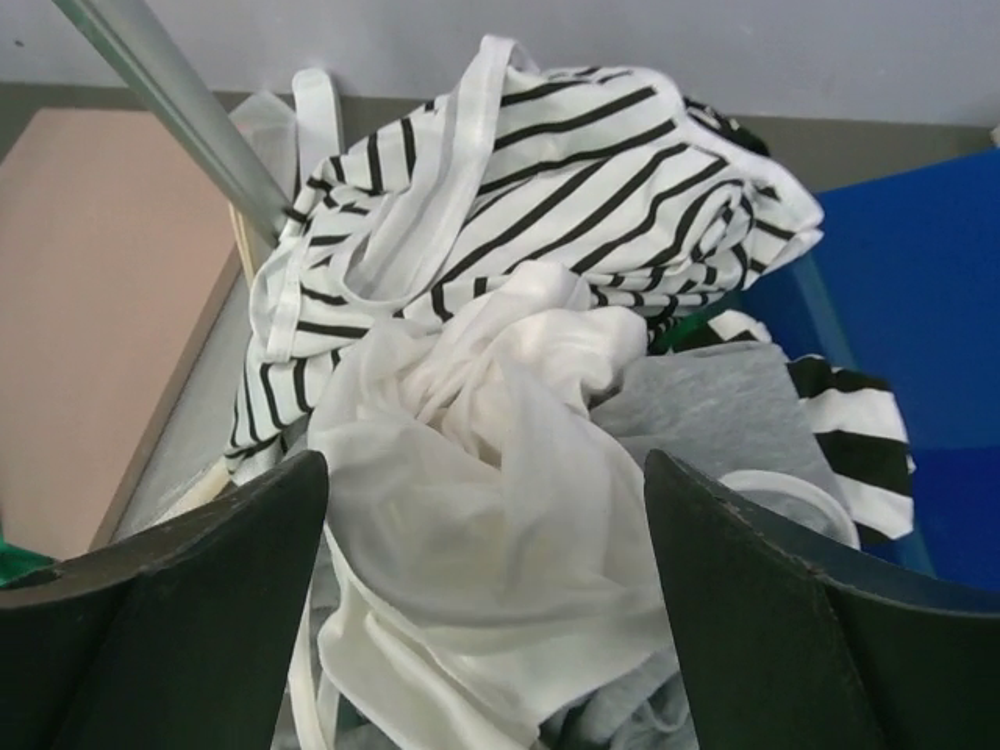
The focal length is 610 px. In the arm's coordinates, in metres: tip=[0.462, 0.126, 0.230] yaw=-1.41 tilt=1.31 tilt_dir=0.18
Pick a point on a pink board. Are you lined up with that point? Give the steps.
Pink board: pixel (119, 264)
Spot straight below the gripper: (488, 475)
Offset right in the picture ≈ -0.269 m
Offset up in the picture ≈ 0.199 m
Picture right, in the arm's axes = (cos(yaw), sin(yaw)) = (cos(-1.41), sin(-1.41)) = (0.160, -0.987)
Picture up, in the arm's axes = (-sin(yaw), cos(yaw)) = (0.987, 0.160)
Move = offset right × picture right + offset up × picture up = -0.269 × (0.160, -0.987) + 0.199 × (0.987, 0.160) = (0.153, 0.297) m
Goal = tip + move = (0.462, 0.126) + (0.153, 0.297) = (0.615, 0.423) m
Distance to move = √(0.153² + 0.297²) = 0.334 m
Lined up (within 0.02 m)? 0.334 ≥ 0.02, so no
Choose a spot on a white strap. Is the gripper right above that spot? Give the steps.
White strap: pixel (747, 480)
Spot straight below the gripper: (488, 475)
Offset right in the picture ≈ 0.073 m
Offset up in the picture ≈ 0.003 m
Picture right, in the arm's axes = (cos(yaw), sin(yaw)) = (cos(-1.41), sin(-1.41)) = (0.160, -0.987)
Picture up, in the arm's axes = (-sin(yaw), cos(yaw)) = (0.987, 0.160)
Move = offset right × picture right + offset up × picture up = 0.073 × (0.160, -0.987) + 0.003 × (0.987, 0.160) = (0.015, -0.072) m
Goal = tip + move = (0.462, 0.126) + (0.015, -0.072) = (0.477, 0.054) m
Distance to move = √(0.015² + (-0.072)²) = 0.074 m
Lined up (within 0.02 m)? 0.074 ≥ 0.02, so no
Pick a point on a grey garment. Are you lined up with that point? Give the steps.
Grey garment: pixel (716, 407)
Spot straight below the gripper: (488, 475)
Offset right in the picture ≈ 0.067 m
Offset up in the picture ≈ 0.027 m
Picture right, in the arm's axes = (cos(yaw), sin(yaw)) = (cos(-1.41), sin(-1.41)) = (0.160, -0.987)
Picture up, in the arm's axes = (-sin(yaw), cos(yaw)) = (0.987, 0.160)
Move = offset right × picture right + offset up × picture up = 0.067 × (0.160, -0.987) + 0.027 × (0.987, 0.160) = (0.037, -0.062) m
Goal = tip + move = (0.462, 0.126) + (0.037, -0.062) = (0.499, 0.064) m
Distance to move = √(0.037² + (-0.062)²) = 0.072 m
Lined up (within 0.02 m)? 0.072 ≥ 0.02, so no
